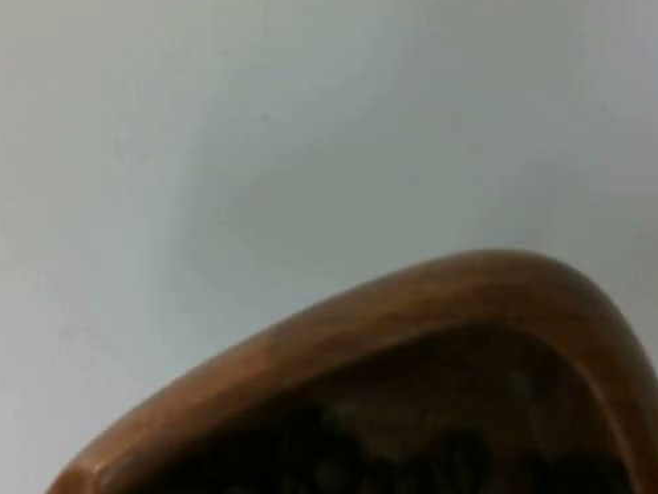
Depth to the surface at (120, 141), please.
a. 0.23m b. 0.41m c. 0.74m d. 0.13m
a.
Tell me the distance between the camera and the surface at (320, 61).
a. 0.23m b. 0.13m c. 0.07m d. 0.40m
a.
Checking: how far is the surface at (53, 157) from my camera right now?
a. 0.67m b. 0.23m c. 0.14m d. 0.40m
b.
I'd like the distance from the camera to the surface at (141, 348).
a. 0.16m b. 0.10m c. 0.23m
c.
